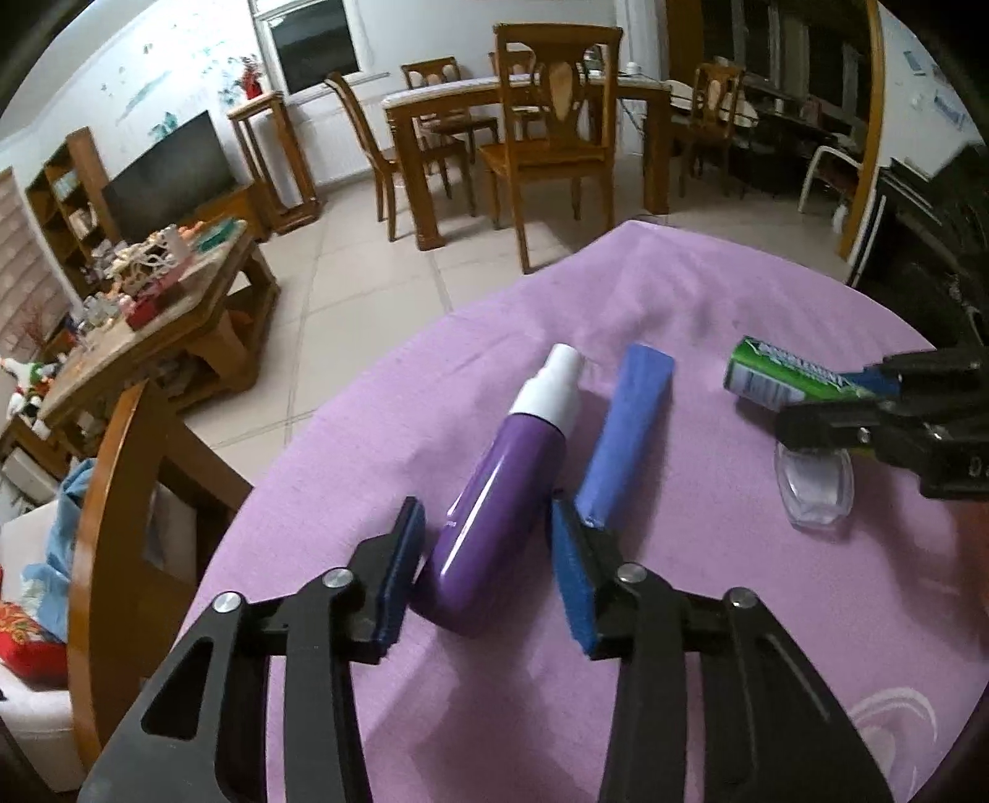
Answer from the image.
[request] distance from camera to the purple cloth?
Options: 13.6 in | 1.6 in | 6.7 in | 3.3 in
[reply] 3.3 in
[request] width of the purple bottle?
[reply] 0.8 in
